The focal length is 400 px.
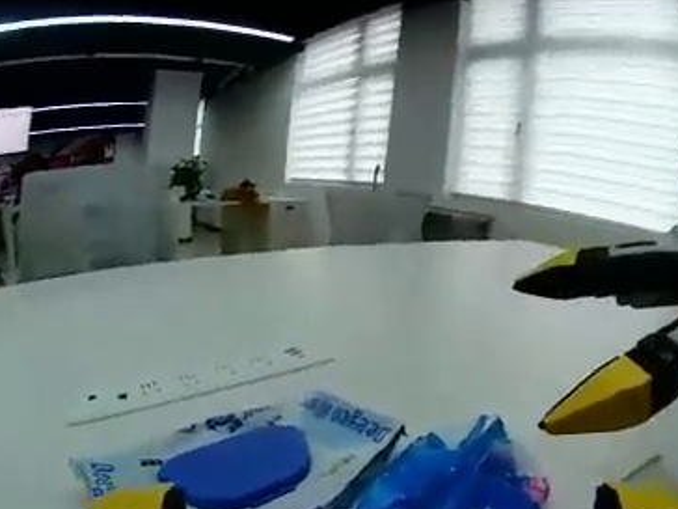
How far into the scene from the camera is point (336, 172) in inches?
152.98

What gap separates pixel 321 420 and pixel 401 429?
0.07 meters

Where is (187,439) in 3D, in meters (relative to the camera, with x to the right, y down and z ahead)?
(-0.116, 0.128, 0.249)

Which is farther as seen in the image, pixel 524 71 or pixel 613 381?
pixel 524 71

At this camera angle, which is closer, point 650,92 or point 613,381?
point 613,381

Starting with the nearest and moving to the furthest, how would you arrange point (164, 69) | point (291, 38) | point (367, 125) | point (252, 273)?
1. point (252, 273)
2. point (367, 125)
3. point (291, 38)
4. point (164, 69)

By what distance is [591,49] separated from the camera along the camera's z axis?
1.80 m

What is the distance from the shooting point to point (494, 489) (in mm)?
178

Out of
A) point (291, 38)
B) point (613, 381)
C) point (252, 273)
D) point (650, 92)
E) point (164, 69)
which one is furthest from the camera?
point (164, 69)

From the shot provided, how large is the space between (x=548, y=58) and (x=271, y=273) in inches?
91.12

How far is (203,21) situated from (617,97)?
3.81 m

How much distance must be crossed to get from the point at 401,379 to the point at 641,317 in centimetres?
59.9

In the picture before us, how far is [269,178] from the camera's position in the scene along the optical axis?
4.95 m

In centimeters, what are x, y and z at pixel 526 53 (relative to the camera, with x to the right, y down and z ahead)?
(116.7, -139.5, 216.5)

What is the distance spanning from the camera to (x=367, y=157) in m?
3.52

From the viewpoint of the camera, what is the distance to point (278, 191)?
474.9 cm

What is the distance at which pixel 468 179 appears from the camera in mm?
2595

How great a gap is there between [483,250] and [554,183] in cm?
118.9

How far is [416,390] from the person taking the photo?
359 mm

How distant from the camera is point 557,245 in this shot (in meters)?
2.06

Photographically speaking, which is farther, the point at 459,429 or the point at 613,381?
the point at 459,429

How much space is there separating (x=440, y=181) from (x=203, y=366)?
2.61 m

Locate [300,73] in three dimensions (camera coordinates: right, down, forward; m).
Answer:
(-0.524, -2.204, 4.440)
